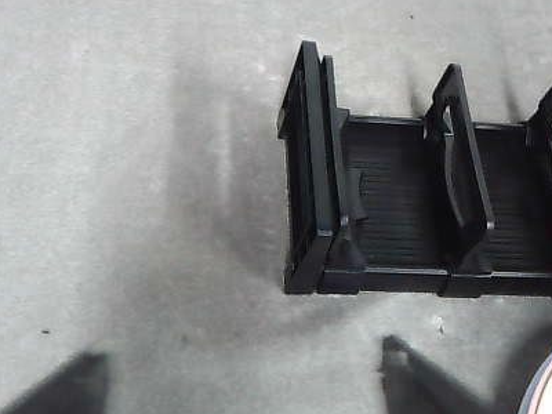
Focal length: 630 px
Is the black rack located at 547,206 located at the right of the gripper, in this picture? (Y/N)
Y.
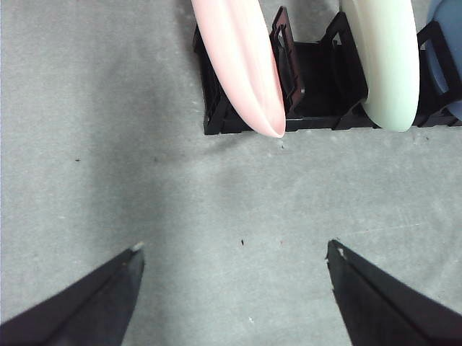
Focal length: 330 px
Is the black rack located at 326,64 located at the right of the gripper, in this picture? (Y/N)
Y.
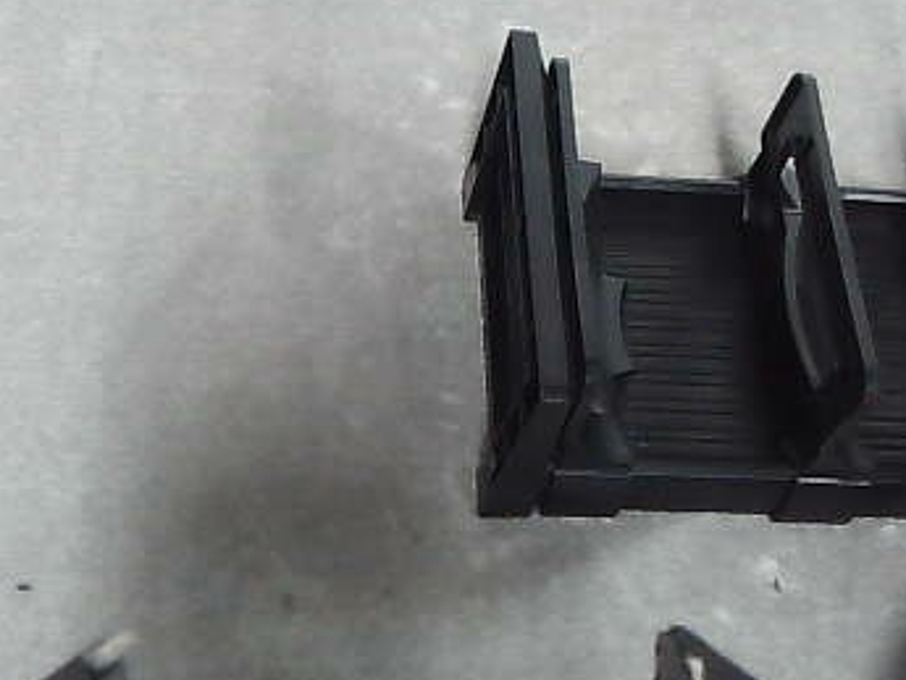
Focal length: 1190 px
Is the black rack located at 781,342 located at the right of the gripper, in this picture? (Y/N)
Y.
